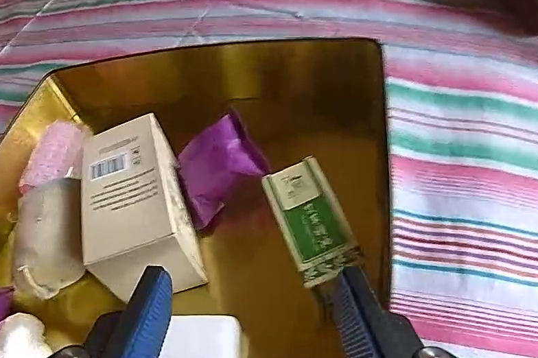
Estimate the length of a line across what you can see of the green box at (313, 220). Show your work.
True span ≈ 3.2 cm
Opposite edges: (283, 234), (342, 208)
Span in the image = √((342 - 283)² + (234 - 208)²) = 64 px
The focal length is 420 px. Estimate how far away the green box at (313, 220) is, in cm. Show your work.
Depth = focal length × true span / span in the image = 420 × 3.2 / 64 = 21.0 cm
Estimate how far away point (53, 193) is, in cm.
24.7
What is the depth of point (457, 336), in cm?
18.0
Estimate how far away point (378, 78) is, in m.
0.246
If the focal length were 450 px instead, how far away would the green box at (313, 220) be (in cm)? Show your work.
Depth = focal length × true span / span in the image = 450 × 3.2 / 64 = 22.5 cm
